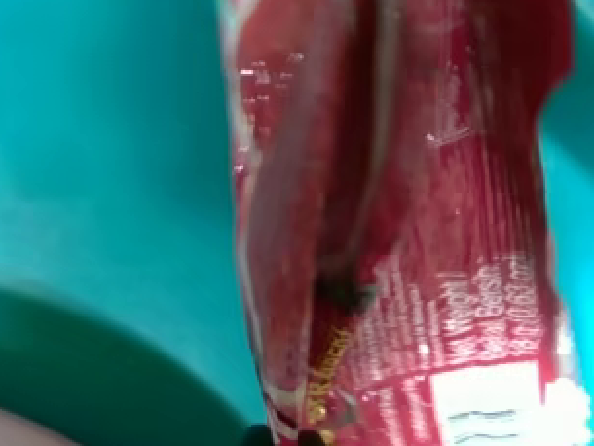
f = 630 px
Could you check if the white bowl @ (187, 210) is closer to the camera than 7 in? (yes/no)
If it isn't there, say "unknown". unknown
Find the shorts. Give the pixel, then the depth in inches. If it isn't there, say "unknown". unknown
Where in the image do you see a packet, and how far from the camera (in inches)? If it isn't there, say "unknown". (396, 213), 3.8 in
